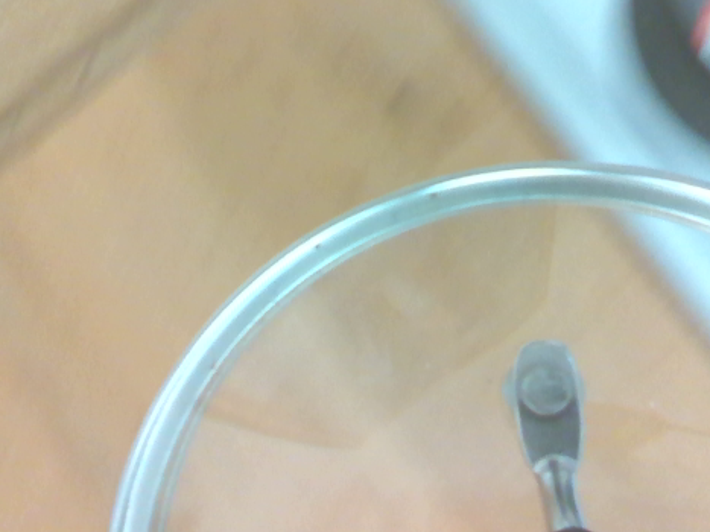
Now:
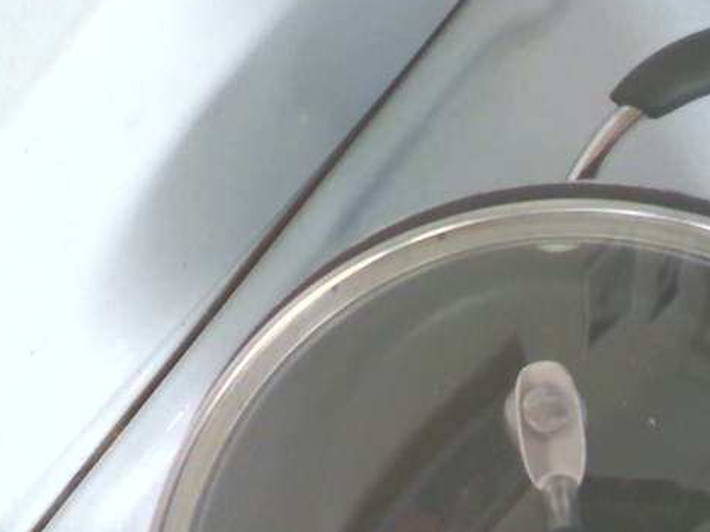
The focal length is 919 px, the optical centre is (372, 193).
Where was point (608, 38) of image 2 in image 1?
out of view
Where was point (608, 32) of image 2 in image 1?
out of view
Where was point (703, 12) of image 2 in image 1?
out of view
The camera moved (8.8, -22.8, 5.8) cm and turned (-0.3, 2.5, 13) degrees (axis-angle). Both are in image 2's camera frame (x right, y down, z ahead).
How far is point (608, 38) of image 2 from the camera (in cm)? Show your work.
Match in image 1: out of view, so can't triangulate
Depth: about 30.5 cm
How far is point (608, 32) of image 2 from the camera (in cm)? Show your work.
Match in image 1: out of view, so can't triangulate
Depth: about 30.5 cm
